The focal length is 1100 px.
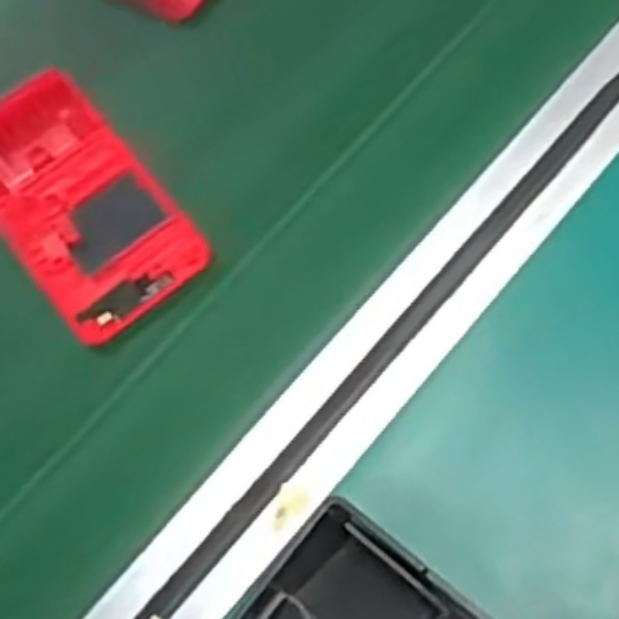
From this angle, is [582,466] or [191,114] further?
[191,114]

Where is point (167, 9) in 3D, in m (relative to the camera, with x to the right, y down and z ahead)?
(-0.065, -0.138, 0.508)

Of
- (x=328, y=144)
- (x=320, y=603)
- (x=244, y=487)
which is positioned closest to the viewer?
(x=320, y=603)

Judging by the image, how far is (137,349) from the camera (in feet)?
1.494

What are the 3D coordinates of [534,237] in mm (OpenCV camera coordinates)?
(91, -29, 434)

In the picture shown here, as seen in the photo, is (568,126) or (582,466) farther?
(568,126)

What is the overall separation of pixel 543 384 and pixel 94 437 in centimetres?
17.7

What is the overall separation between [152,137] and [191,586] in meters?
0.188

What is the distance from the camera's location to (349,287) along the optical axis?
0.458 meters

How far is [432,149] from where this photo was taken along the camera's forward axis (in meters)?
0.462

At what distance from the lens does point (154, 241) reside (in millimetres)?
462

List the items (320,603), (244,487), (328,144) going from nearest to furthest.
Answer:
(320,603) < (244,487) < (328,144)

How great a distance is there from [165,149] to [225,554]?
0.566ft

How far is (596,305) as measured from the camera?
1.388ft

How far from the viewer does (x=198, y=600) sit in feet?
1.337

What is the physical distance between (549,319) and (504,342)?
0.020 metres

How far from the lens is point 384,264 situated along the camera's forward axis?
0.457 meters

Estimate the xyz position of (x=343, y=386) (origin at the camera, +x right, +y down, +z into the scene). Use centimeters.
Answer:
(1.4, 3.0, 43.1)

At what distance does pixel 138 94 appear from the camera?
0.488 m

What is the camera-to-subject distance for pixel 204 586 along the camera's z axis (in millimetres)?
409

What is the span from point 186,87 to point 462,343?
0.564ft

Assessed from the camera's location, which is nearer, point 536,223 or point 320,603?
point 320,603

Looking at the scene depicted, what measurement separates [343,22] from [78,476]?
223 mm
